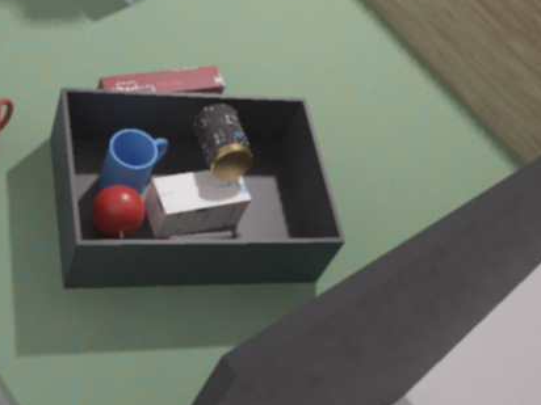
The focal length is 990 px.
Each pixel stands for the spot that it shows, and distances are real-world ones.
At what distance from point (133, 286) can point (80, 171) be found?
0.669 ft

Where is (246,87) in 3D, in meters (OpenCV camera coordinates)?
(-0.041, -0.196, 1.681)

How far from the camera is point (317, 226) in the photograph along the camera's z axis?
4.880 feet

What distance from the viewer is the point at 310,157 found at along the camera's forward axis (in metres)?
1.510

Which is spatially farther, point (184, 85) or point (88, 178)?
point (184, 85)

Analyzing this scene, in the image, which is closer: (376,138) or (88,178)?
(88,178)

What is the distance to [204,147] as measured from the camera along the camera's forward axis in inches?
56.99

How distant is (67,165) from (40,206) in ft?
0.369

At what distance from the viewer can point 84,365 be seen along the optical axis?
4.321 ft

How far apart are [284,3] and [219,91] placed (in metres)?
0.301

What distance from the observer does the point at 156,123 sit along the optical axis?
151.3cm

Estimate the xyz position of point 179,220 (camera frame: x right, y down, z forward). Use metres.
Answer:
(-0.132, 0.026, 1.433)

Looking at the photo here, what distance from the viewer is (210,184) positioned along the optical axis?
1.454 metres

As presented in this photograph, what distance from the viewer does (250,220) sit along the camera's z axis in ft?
5.005

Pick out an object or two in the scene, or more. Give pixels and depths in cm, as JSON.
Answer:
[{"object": "box", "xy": [194, 203], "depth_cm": 142.6}]

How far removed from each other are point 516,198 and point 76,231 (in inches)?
22.69

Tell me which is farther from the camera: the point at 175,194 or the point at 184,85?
the point at 184,85

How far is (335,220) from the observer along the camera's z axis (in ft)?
4.682
